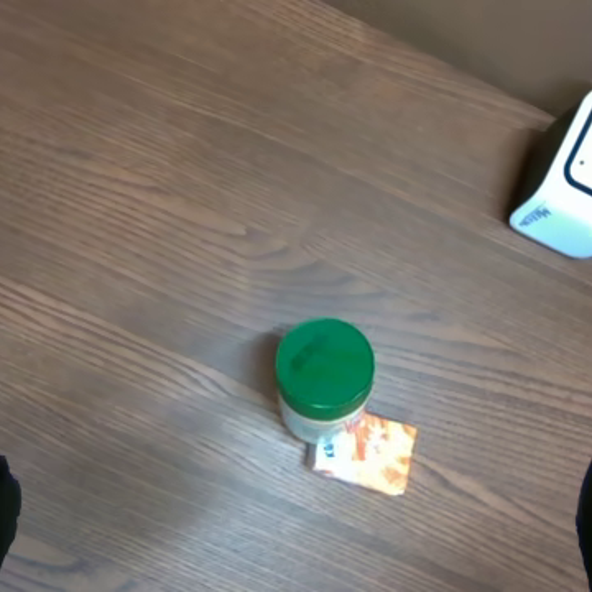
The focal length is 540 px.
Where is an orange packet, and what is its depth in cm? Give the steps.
Location: (362, 454)
Edge pixels: (325, 438), (410, 463)
Apparent span = sqrt((410 - 325)**2 + (463 - 438)**2) = 89 px
Physical span ~ 6.9 cm
Depth = focal length * physical span / apparent span = 540 * 6.9 / 89 = 41.9 cm
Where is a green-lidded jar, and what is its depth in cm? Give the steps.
Location: (326, 356)
Edge pixels: (325, 319), (325, 434)
Apparent span = 434 - 319 = 115 px
Physical span ~ 8.0 cm
Depth = focal length * physical span / apparent span = 540 * 8.0 / 115 = 37.6 cm
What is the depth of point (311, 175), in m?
0.483
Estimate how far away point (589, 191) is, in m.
0.450
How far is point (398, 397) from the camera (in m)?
0.448
